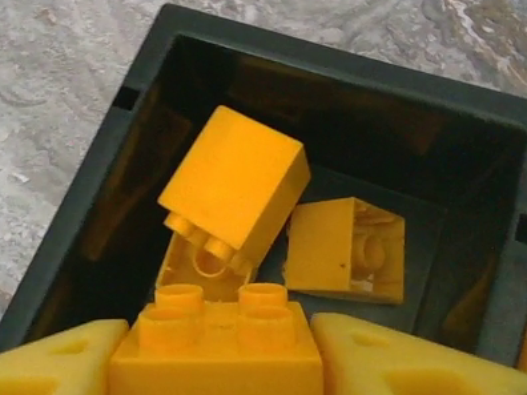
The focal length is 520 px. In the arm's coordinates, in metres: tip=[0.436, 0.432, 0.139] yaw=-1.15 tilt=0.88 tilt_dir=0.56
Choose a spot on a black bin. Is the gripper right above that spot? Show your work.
Black bin: at (459, 157)
Spot straight below the gripper: (220, 342)
Gap right in the image ≈ 0.066 m
Gap up in the image ≈ 0.054 m
Image right, in the arm's axes = (cos(yaw), sin(yaw)) = (cos(-1.15), sin(-1.15)) = (0.408, -0.913)
Image up, in the arm's axes = (-sin(yaw), cos(yaw)) = (0.913, 0.408)
Move = gap right · image right + gap up · image up = 0.066 · (0.408, -0.913) + 0.054 · (0.913, 0.408) = (0.076, -0.038) m
Goal = tip + move = (0.436, 0.432) + (0.076, -0.038) = (0.512, 0.394) m
Distance to move = √(0.076² + (-0.038)²) = 0.085 m
Lined up (within 0.02 m)? 0.085 ≥ 0.02, so no
